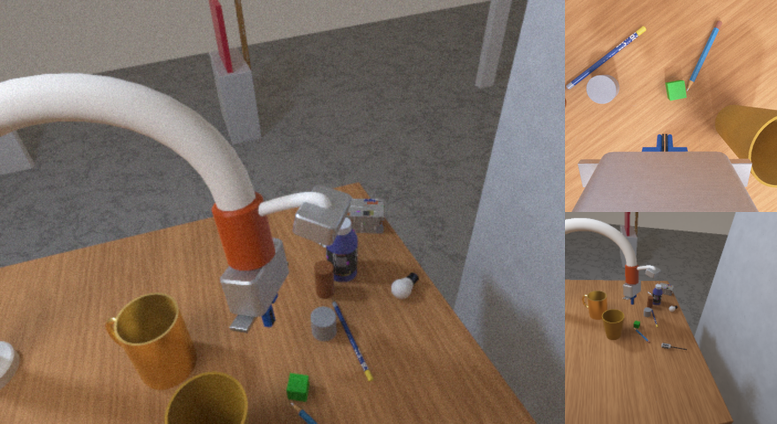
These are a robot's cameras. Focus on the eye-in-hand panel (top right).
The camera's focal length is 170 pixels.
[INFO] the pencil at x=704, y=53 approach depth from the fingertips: 11.1 cm
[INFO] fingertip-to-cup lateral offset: 15.4 cm right
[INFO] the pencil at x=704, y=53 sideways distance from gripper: 6.0 cm right
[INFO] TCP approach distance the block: 8.2 cm
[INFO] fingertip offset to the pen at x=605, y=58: 8.3 cm left, 7.4 cm up, 9.0 cm forward
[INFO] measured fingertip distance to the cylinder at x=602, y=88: 10.5 cm
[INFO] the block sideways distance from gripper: 1.6 cm right
